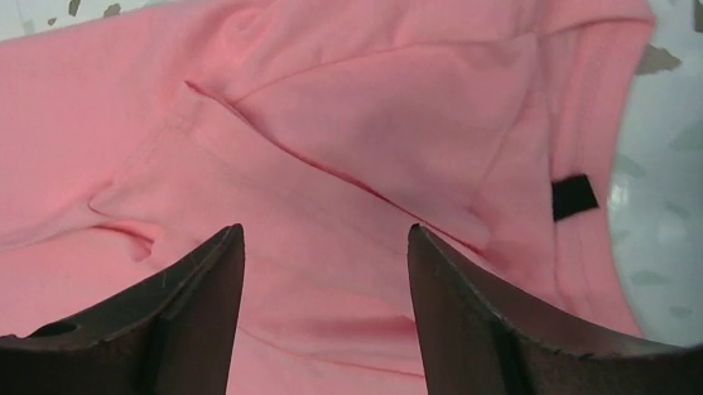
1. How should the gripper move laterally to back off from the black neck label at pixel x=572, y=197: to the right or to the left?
left
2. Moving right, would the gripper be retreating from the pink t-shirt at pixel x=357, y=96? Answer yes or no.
No
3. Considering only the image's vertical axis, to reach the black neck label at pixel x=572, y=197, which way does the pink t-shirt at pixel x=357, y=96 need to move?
down
